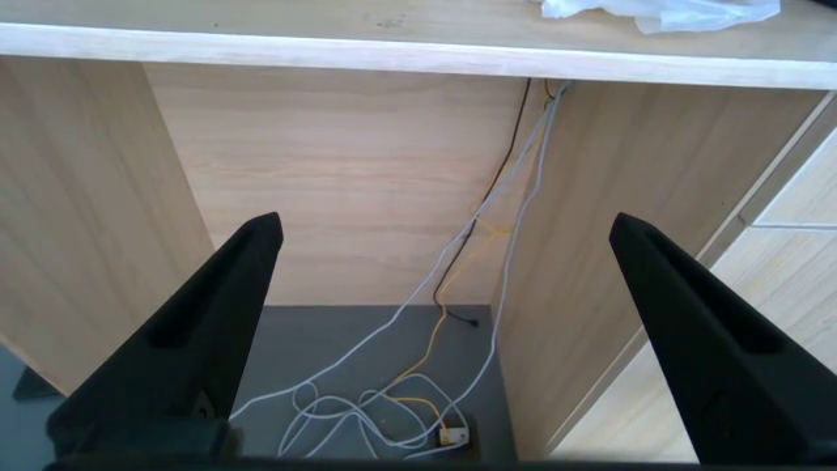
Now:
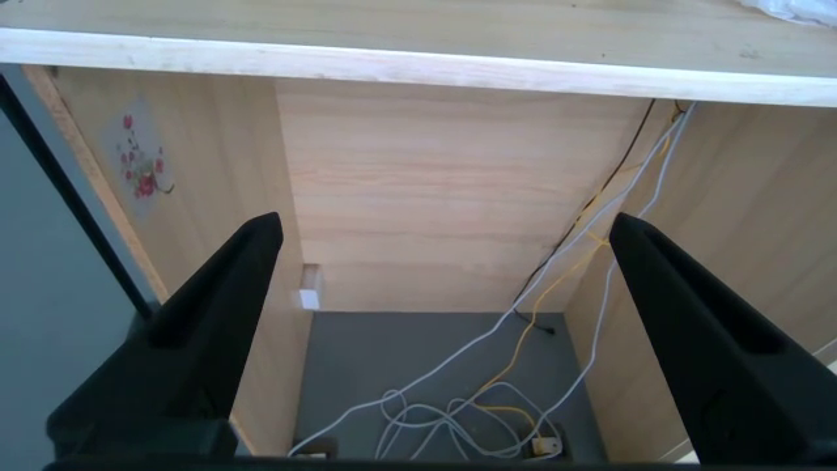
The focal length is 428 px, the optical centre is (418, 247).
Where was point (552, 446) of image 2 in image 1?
[459, 436]
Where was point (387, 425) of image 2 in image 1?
[295, 417]
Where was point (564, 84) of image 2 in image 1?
[157, 53]
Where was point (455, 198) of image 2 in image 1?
[352, 189]
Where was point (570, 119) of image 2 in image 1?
[449, 109]
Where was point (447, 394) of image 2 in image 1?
[360, 385]
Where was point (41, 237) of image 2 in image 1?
out of view
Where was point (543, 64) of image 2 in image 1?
[123, 35]
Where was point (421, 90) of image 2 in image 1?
[292, 82]
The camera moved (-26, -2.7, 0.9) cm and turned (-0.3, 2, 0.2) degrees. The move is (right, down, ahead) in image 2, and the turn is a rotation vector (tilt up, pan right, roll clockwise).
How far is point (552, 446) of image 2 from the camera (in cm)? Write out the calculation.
Match in image 1: (459, 436)
Lens distortion: small
Corrected for the turn = (459, 436) rotated by (0.3, -2, -0.2) degrees = (445, 433)
Parallax in x = 445 − 552 = -107 px
Pixels from centre = 445 − 418 = 27 px
Depth = (focal length × move right − pixels from centre × move ahead) / parallax = (428 × (-26) − 27 × 0.9) / (-107) = (-11128 − 24.3) / (-107) = -11152.3 / (-107) = 104.2 cm
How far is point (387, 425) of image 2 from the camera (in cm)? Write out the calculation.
Match in image 1: (295, 417)
Lens distortion: small
Corrected for the turn = (295, 417) rotated by (0.3, -2, -0.2) degrees = (280, 417)
Parallax in x = 280 − 387 = -107 px
Pixels from centre = 280 − 418 = -138 px
Depth = (focal length × move right − pixels from centre × move ahead) / parallax = (428 × (-26) − (-138) × 0.9) / (-107) = (-11128 − (-124.2)) / (-107) = -11003.8 / (-107) = 102.8 cm
